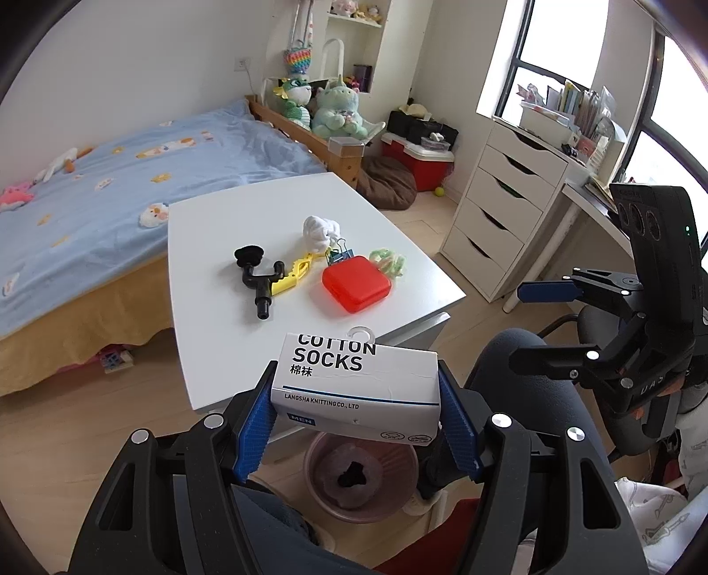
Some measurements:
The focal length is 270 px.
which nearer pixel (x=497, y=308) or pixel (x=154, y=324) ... pixel (x=154, y=324)
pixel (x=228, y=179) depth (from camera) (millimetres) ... 532
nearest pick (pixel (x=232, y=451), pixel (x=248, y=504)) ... pixel (x=232, y=451)
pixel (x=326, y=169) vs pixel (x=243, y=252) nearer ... pixel (x=243, y=252)
